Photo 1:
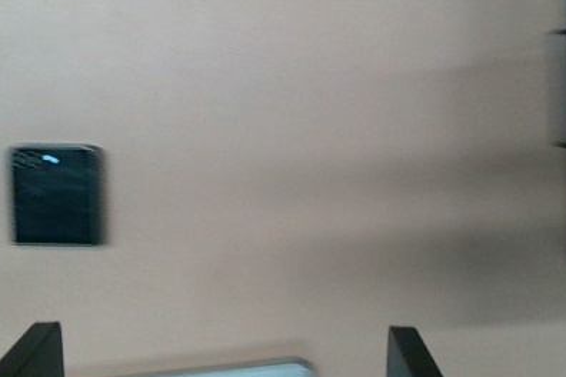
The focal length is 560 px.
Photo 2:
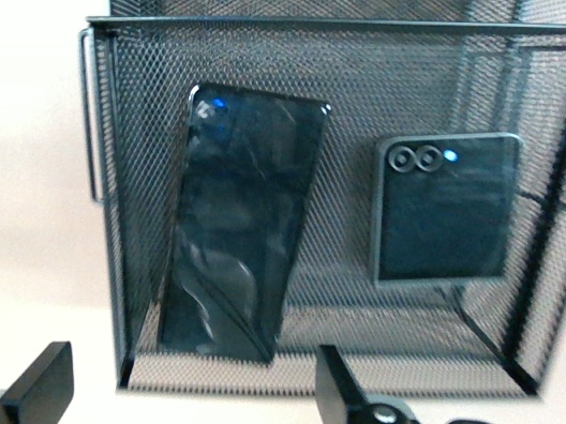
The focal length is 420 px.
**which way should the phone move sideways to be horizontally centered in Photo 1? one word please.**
Right

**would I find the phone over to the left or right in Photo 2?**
Right

